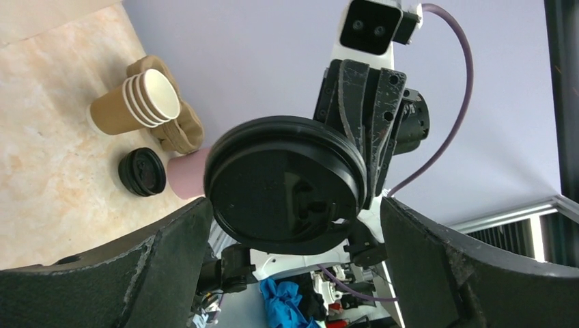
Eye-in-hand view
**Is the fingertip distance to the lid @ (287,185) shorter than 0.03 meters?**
yes

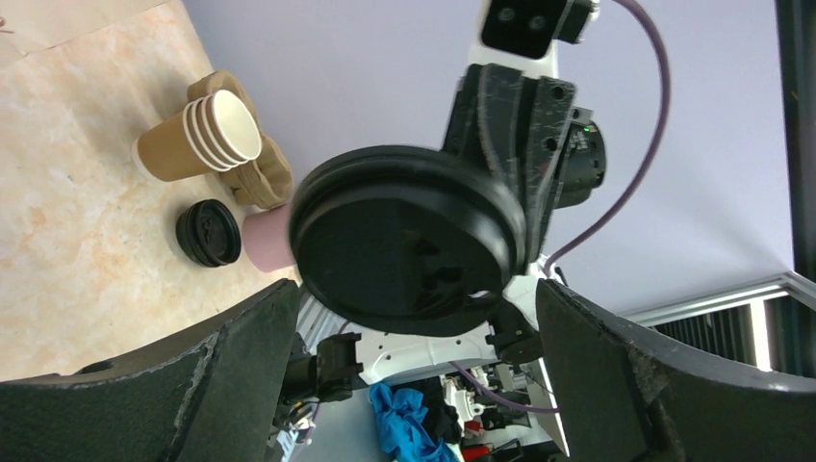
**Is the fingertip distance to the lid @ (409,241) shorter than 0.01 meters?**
no

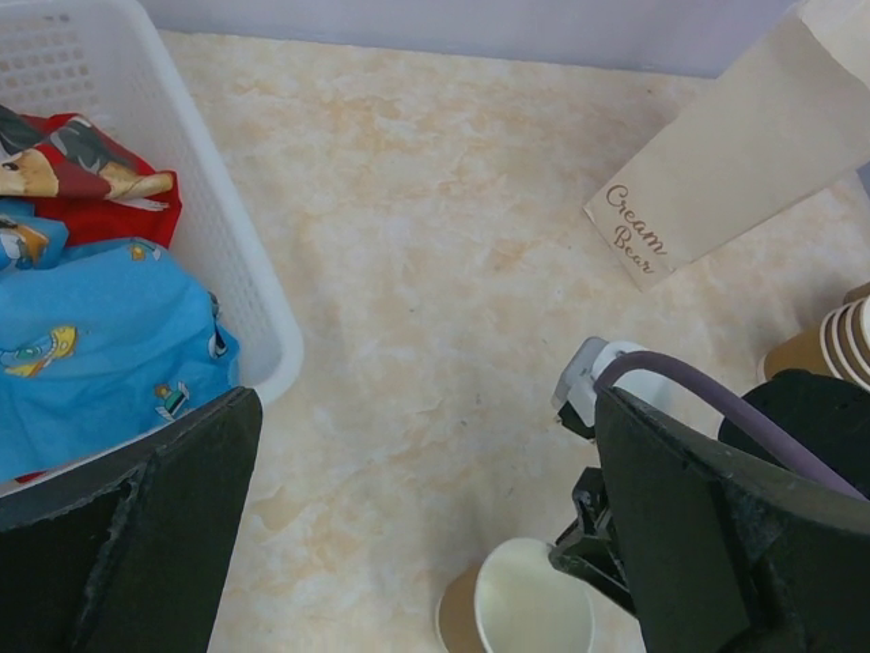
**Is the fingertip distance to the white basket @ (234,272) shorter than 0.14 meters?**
no

